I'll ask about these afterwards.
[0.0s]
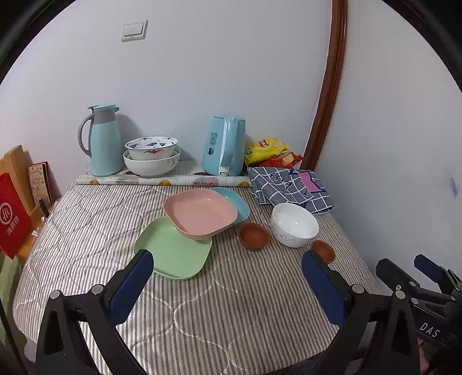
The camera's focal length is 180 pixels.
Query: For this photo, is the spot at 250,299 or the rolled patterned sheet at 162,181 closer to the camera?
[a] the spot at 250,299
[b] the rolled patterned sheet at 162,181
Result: a
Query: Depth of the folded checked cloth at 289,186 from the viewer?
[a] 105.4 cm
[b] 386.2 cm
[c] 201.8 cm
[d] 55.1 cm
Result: d
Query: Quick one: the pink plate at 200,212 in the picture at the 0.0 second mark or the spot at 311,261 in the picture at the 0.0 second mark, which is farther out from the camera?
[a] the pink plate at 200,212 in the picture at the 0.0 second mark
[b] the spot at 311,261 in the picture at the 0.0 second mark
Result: a
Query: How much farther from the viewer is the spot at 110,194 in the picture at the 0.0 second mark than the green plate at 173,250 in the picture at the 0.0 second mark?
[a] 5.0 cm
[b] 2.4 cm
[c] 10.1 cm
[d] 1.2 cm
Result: c
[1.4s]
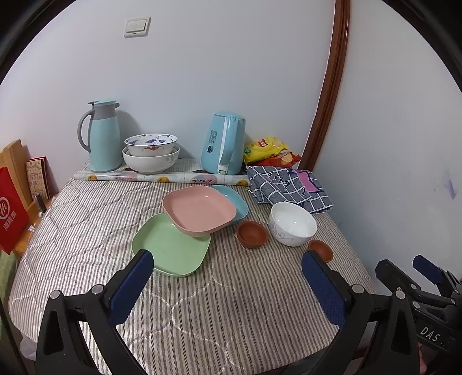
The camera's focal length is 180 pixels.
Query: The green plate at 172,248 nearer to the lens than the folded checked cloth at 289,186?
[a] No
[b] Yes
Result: b
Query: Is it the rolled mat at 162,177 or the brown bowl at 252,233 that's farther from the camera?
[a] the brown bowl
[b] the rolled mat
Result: b
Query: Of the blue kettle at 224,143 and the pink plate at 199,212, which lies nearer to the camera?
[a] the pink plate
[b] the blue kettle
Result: a
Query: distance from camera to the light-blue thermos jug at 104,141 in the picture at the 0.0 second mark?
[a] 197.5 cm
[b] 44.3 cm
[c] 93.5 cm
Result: b
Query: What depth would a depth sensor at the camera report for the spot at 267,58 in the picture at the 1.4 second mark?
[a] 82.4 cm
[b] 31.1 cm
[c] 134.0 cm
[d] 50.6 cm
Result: d
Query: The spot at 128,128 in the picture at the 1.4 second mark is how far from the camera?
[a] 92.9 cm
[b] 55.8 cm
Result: b
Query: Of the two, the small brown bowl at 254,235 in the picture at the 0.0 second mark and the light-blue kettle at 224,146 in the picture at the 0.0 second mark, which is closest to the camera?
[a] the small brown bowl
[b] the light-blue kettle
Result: a
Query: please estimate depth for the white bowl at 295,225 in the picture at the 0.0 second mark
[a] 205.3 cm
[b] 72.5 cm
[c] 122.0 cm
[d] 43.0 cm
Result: d
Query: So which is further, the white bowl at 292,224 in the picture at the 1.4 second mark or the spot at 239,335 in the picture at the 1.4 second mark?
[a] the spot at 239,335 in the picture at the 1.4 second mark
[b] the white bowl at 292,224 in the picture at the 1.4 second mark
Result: b
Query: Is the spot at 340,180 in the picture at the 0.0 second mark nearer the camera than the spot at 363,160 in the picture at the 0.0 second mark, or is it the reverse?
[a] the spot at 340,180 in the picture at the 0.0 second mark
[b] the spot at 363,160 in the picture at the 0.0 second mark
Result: b
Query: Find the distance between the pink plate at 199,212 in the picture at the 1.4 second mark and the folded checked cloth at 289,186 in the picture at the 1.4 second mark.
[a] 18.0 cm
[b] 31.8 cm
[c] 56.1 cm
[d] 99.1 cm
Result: b
